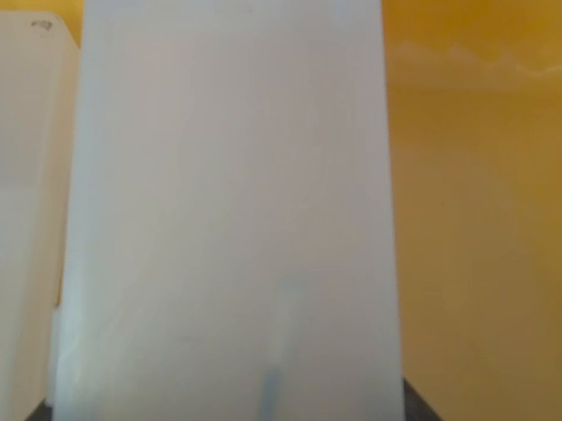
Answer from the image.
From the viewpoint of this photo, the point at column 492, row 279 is 0.156 m away.
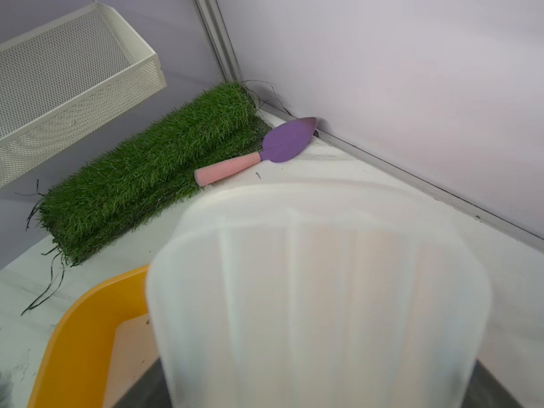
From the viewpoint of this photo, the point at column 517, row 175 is 0.304 m away.
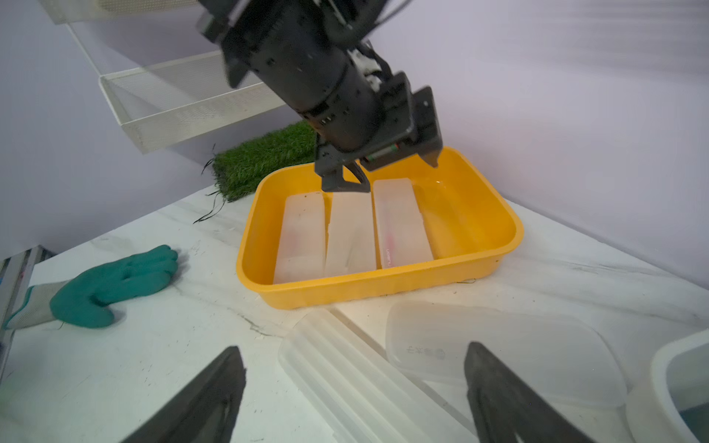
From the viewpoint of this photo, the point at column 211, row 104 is 0.421 m away.
